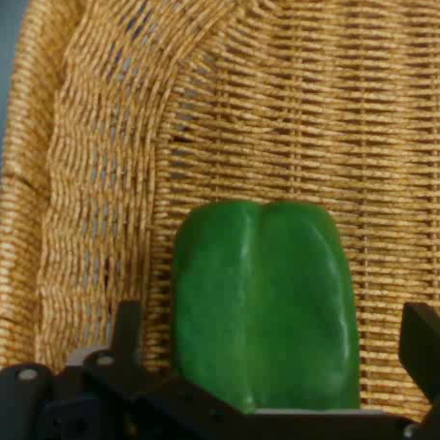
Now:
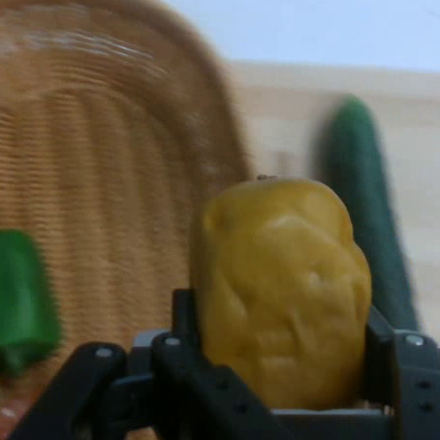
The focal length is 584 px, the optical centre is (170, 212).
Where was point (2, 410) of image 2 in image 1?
out of view
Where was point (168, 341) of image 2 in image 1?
on the gripper
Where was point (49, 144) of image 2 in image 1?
[337, 65]
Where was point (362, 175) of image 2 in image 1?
out of view
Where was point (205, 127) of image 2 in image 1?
out of view
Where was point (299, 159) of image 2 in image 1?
out of view
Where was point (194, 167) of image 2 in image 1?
out of view
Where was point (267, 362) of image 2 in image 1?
out of view
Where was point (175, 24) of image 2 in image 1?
out of view
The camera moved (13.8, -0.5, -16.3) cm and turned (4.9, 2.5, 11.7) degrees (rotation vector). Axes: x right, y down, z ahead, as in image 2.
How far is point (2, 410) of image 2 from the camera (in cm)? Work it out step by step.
Same point in image 1: out of view, so can't triangulate
Depth by eye ≈ 35.1 cm
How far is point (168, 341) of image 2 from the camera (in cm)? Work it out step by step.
Same point in image 1: it moves with the camera, so can't triangulate
Depth by eye ≈ 13.7 cm
